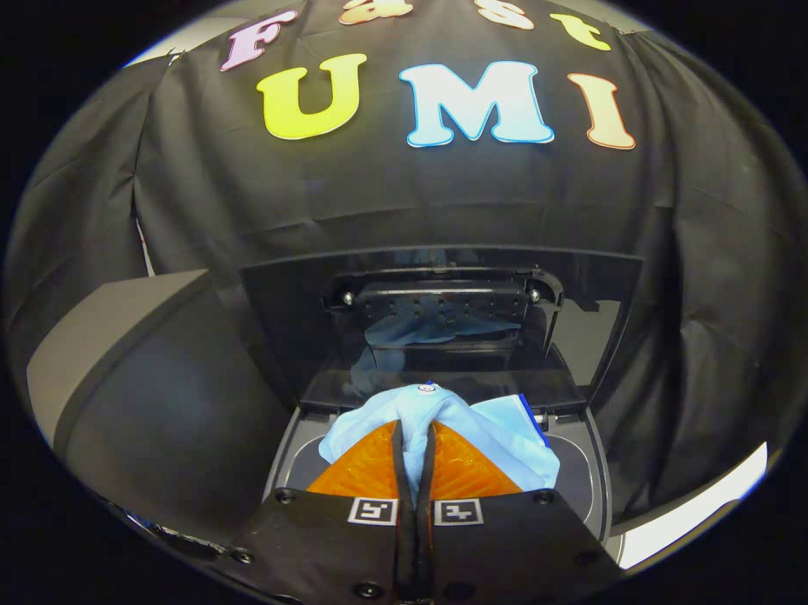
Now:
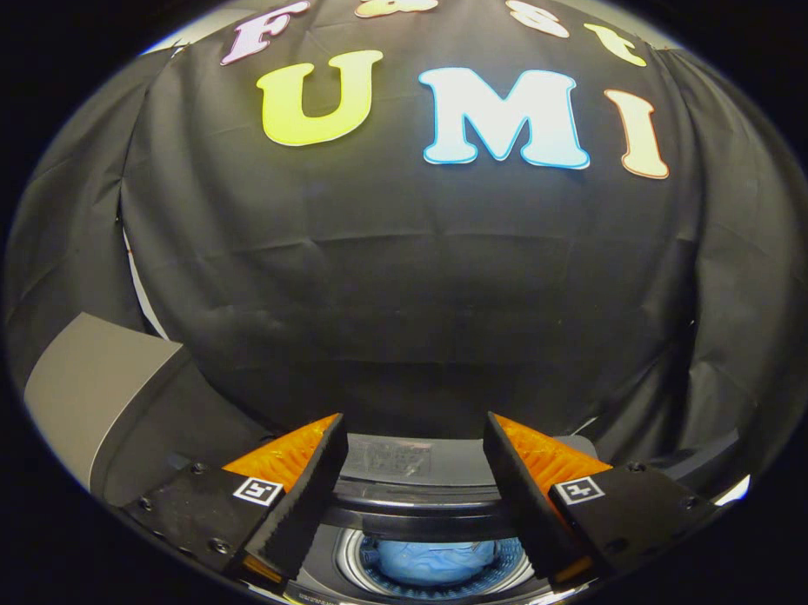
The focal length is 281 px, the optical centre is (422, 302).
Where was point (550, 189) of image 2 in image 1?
[521, 162]
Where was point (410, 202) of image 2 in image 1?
[405, 178]
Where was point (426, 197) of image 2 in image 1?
[417, 174]
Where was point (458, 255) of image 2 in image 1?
[445, 216]
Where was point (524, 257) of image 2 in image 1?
[499, 216]
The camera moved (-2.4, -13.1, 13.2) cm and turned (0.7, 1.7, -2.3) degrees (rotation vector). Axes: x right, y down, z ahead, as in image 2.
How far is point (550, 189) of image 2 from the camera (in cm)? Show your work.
Same point in image 1: (521, 162)
Lens distortion: too large to triangulate
Depth ≈ 47.9 cm
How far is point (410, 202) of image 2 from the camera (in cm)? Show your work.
Same point in image 1: (405, 178)
Lens distortion: too large to triangulate
Depth ≈ 51.7 cm
